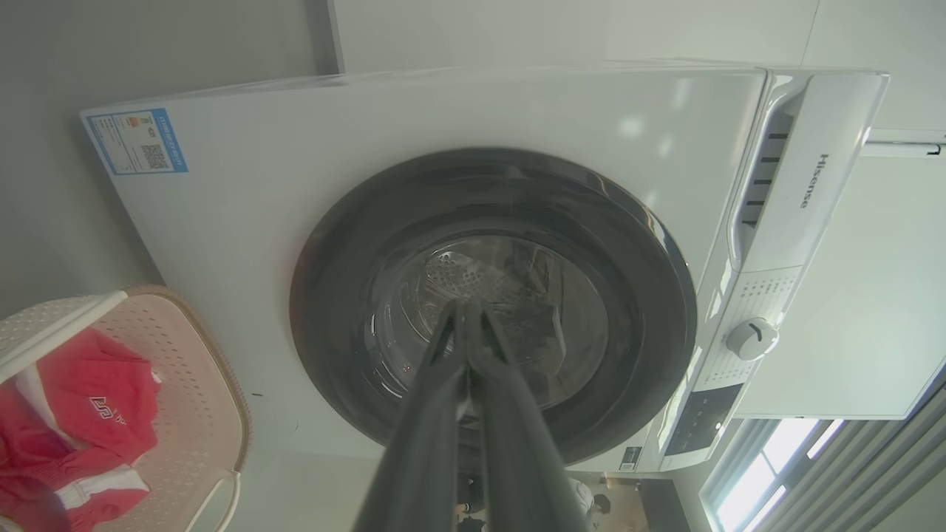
straight-line distance the washing machine located at (602, 194) to the white knob located at (754, 337) (centimeters) ... 31.1
the white knob located at (754, 337) width estimate (centimeters) ... 5.7
